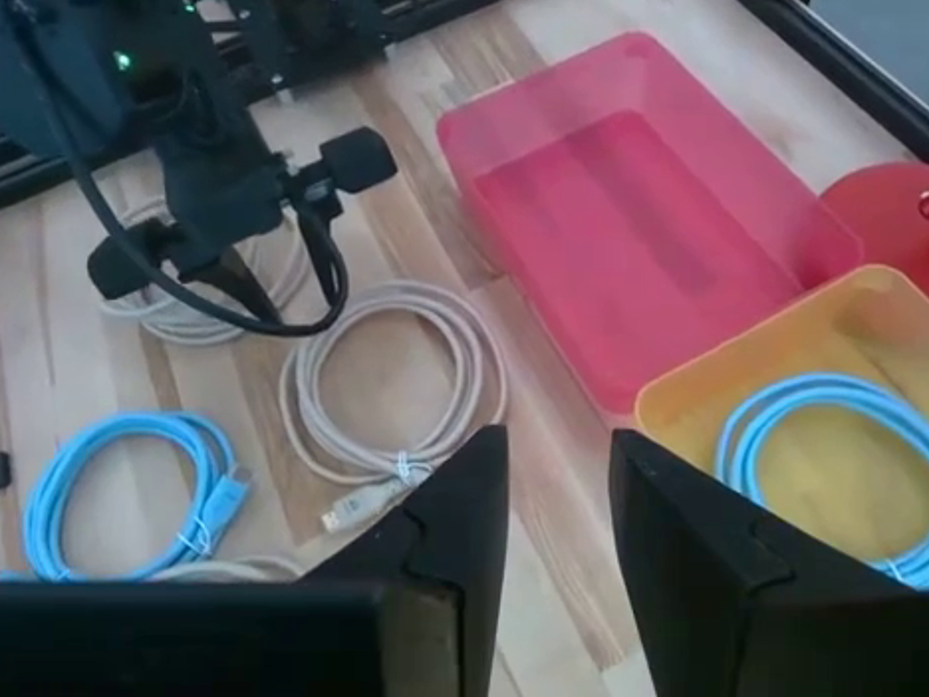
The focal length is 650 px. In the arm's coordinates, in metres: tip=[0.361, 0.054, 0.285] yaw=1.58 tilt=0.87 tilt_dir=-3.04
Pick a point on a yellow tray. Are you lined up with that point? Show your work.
Yellow tray: pixel (796, 350)
Spot straight below the gripper: (575, 628)
Error right in the image ≈ 0.155 m
Error up in the image ≈ 0.166 m
Image right, in the arm's axes = (cos(yaw), sin(yaw)) = (cos(1.58), sin(1.58)) = (-0.009, 1.000)
Image up, in the arm's axes = (-sin(yaw), cos(yaw)) = (-1.000, -0.009)
Move = error right * image right + error up * image up = 0.155 * (-0.009, 1.000) + 0.166 * (-1.000, -0.009) = (-0.167, 0.154) m
Target = tip + move = (0.361, 0.054) + (-0.167, 0.154) = (0.194, 0.208) m
Length of the move = sqrt((-0.167)^2 + 0.154^2) = 0.227 m
Lined up (within 0.02 m)? 0.227 >= 0.02, so no
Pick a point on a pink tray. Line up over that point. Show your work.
Pink tray: pixel (628, 201)
Spot straight below the gripper: (575, 628)
Error right in the image ≈ 0.057 m
Error up in the image ≈ 0.305 m
Image right, in the arm's axes = (cos(yaw), sin(yaw)) = (cos(1.58), sin(1.58)) = (-0.009, 1.000)
Image up, in the arm's axes = (-sin(yaw), cos(yaw)) = (-1.000, -0.009)
Move = error right * image right + error up * image up = 0.057 * (-0.009, 1.000) + 0.305 * (-1.000, -0.009) = (-0.306, 0.054) m
Target = tip + move = (0.361, 0.054) + (-0.306, 0.054) = (0.055, 0.108) m
Length of the move = sqrt((-0.306)^2 + 0.054^2) = 0.311 m
Already lined up (within 0.02 m)? 0.311 >= 0.02, so no
